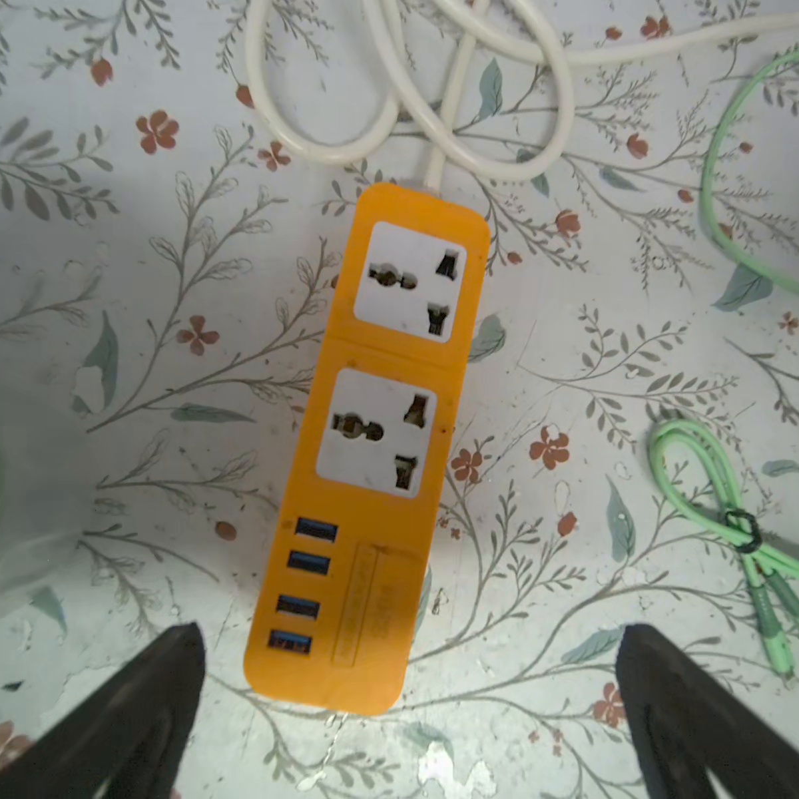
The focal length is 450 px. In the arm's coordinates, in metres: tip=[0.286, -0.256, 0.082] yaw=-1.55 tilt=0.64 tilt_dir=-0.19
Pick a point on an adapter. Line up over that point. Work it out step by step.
Adapter: at (334, 620)
Where the gripper would land: (400, 596)
Error right in the picture: about -0.020 m
Error up in the picture: about -0.006 m
Picture right, in the arm's axes = (cos(yaw), sin(yaw)) = (cos(-1.55), sin(-1.55)) = (0.021, -1.000)
Picture up, in the arm's axes = (-sin(yaw), cos(yaw)) = (1.000, 0.021)
Move = error right * picture right + error up * picture up = -0.020 * (0.021, -1.000) + (-0.006) * (1.000, 0.021) = (-0.006, 0.020) m
Goal = tip + move = (0.286, -0.256) + (-0.006, 0.020) = (0.280, -0.236) m
Length of the move = sqrt((-0.006)^2 + 0.020^2) = 0.021 m
Lined up already (within 0.02 m)? 0.021 >= 0.02, so no
